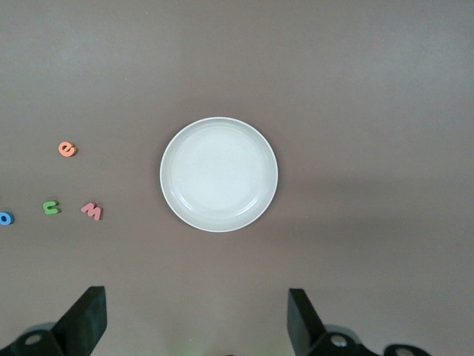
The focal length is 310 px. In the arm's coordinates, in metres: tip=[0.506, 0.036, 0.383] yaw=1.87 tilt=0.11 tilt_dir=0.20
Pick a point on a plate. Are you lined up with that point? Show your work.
Plate: at (219, 171)
Where the gripper would land: (213, 168)
Gap right in the picture ≈ 0.010 m
Gap up in the picture ≈ -0.006 m
Picture right, in the arm's axes = (cos(yaw), sin(yaw)) = (cos(1.87), sin(1.87)) = (-0.295, 0.956)
Picture up, in the arm's axes = (-sin(yaw), cos(yaw)) = (-0.956, -0.295)
Move = gap right * picture right + gap up * picture up = 0.010 * (-0.295, 0.956) + (-0.006) * (-0.956, -0.295) = (0.003, 0.011) m
Goal = tip + move = (0.506, 0.036) + (0.003, 0.011) = (0.509, 0.047) m
Length of the move = sqrt(0.003^2 + 0.011^2) = 0.011 m
Lined up (within 0.02 m)? 0.011 < 0.02, so yes
